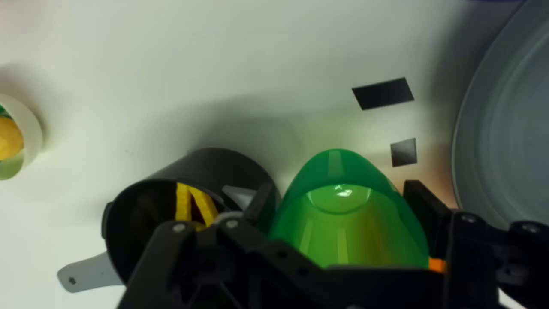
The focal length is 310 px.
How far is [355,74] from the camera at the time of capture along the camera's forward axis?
0.737ft

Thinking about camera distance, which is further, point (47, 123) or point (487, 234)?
point (47, 123)

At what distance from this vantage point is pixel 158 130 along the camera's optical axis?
27.1 centimetres

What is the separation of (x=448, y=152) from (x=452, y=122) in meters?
0.023

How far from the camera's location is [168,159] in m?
0.279

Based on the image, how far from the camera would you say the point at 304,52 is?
22.6 centimetres

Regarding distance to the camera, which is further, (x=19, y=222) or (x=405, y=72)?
(x=19, y=222)

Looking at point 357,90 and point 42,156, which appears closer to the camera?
point 357,90

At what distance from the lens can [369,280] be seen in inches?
3.44

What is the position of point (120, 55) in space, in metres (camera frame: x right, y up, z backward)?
(-0.125, 0.081, -0.255)

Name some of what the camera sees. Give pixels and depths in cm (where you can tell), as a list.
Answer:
- cup [339, 169]
- black pot [201, 165]: 20.7 cm

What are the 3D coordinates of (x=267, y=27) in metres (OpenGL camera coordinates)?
(-0.006, 0.092, -0.226)

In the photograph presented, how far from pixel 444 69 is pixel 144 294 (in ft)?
0.718

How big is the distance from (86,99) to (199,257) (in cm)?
23.1

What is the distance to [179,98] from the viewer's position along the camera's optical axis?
0.842 feet

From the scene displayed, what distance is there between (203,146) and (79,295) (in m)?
0.256

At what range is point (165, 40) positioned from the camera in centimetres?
24.4

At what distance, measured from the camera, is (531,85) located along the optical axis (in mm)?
202
